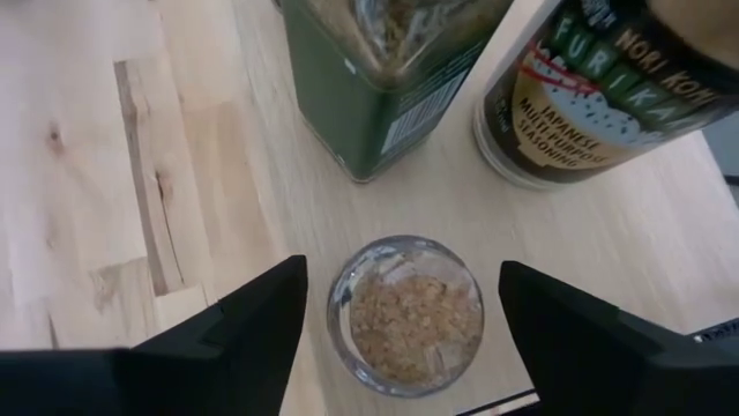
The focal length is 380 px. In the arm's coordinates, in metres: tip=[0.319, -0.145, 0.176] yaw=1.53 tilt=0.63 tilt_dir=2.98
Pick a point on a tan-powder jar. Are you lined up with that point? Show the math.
Tan-powder jar: at (404, 314)
Where the gripper would land if lowered straight down: (407, 274)
Offset right in the image: about -0.005 m
Offset up in the image: about -0.011 m
Image right, in the arm's axes = (cos(yaw), sin(yaw)) = (cos(1.53), sin(1.53)) = (0.041, 0.999)
Image up, in the arm's axes = (-sin(yaw), cos(yaw)) = (-0.999, 0.041)
Move = offset right * image right + offset up * image up = -0.005 * (0.041, 0.999) + (-0.011) * (-0.999, 0.041) = (0.011, -0.005) m
Goal = tip + move = (0.319, -0.145) + (0.011, -0.005) = (0.330, -0.150) m
Length of the move = sqrt(0.011^2 + (-0.005)^2) = 0.012 m
Lined up (within 0.02 m)? 0.012 < 0.02, so yes
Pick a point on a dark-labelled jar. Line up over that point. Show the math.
Dark-labelled jar: at (589, 81)
Where the gripper would land if lowered straight down: (407, 274)
Offset right in the image: about 0.042 m
Offset up in the image: about 0.046 m
Image right, in the arm's axes = (cos(yaw), sin(yaw)) = (cos(1.53), sin(1.53)) = (0.041, 0.999)
Image up, in the arm's axes = (-sin(yaw), cos(yaw)) = (-0.999, 0.041)
Move = offset right * image right + offset up * image up = 0.042 * (0.041, 0.999) + 0.046 * (-0.999, 0.041) = (-0.044, 0.044) m
Goal = tip + move = (0.319, -0.145) + (-0.044, 0.044) = (0.275, -0.101) m
Length of the move = sqrt((-0.044)^2 + 0.044^2) = 0.062 m
Lined up to begin with (within 0.02 m)? 0.062 >= 0.02, so no
